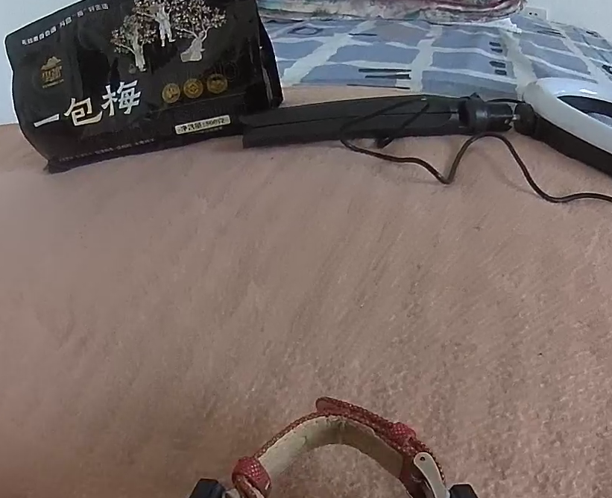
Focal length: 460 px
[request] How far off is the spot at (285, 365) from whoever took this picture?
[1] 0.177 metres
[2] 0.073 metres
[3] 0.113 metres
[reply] 1
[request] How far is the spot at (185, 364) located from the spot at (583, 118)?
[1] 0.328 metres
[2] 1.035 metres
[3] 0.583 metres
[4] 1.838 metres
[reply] 1
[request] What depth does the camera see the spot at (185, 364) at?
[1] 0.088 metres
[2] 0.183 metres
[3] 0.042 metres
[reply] 2
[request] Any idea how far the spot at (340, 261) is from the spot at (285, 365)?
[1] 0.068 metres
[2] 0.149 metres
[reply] 1
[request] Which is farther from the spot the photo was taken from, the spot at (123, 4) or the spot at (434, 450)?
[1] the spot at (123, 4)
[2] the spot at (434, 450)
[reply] 1
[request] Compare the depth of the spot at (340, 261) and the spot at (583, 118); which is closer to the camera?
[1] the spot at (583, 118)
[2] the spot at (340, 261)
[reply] 2
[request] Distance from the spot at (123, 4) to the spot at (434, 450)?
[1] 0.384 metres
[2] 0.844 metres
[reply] 1
